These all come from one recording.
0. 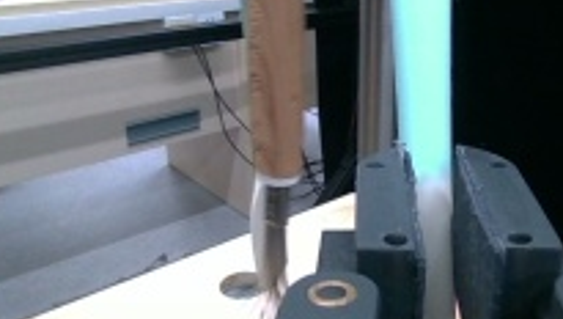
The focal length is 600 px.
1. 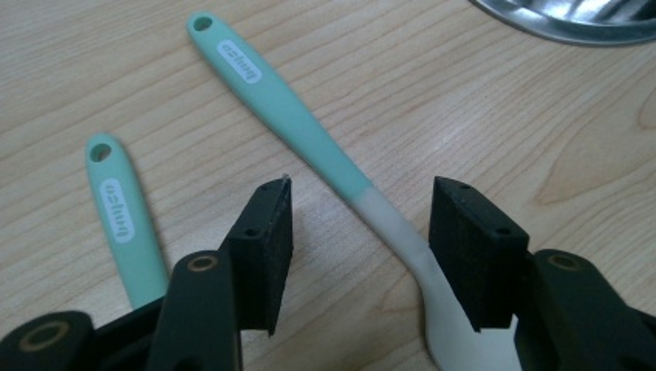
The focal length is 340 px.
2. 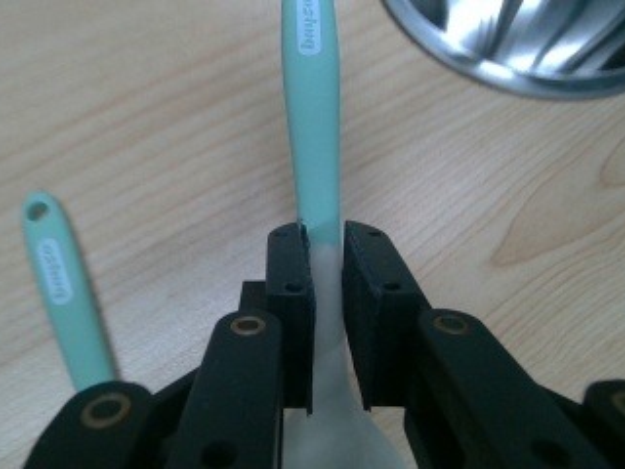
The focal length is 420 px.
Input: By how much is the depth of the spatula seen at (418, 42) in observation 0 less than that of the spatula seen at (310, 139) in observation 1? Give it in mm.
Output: 27mm.
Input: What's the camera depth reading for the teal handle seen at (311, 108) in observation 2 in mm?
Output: Roughly 100mm.
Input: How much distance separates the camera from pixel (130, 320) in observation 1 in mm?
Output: Roughly 62mm.
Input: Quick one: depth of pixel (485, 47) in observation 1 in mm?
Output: Roughly 142mm.
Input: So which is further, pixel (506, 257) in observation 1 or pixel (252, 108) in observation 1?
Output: Pixel (252, 108) in observation 1.
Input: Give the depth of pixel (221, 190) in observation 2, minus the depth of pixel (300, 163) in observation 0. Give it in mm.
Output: -65mm.
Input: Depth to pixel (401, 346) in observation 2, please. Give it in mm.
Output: Roughly 77mm.
